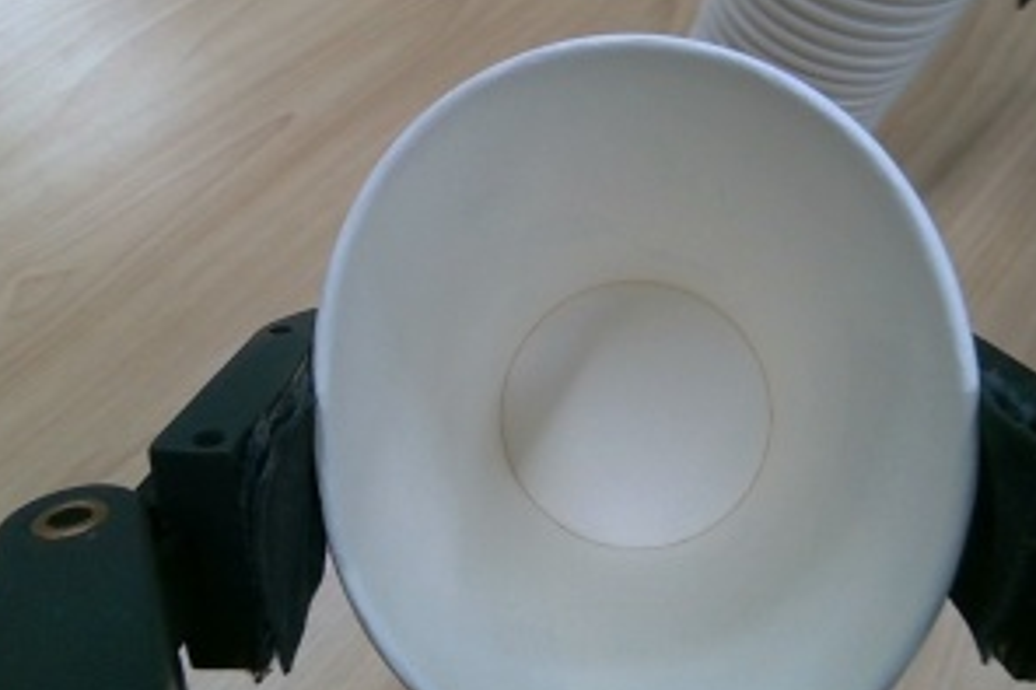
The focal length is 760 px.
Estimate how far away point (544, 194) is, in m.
0.097
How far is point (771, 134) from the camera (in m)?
0.088
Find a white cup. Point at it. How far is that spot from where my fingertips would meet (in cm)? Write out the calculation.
Where the fingertips would meet: at (596, 360), depth: about 11.2 cm
White cup: at (649, 362), depth: about 11.7 cm
Ahead = object depth - fingertip depth = 11.7 - 11.2 = 0.5 cm
Right of the fingertips: about 0.9 cm
Down from the fingertips: about 0.0 cm
Distance = sqrt(ahead^2 + right^2 + down^2) = sqrt(0.5^2 + 0.9^2 + 0.0^2) = 1.0 cm
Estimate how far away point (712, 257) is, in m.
0.105
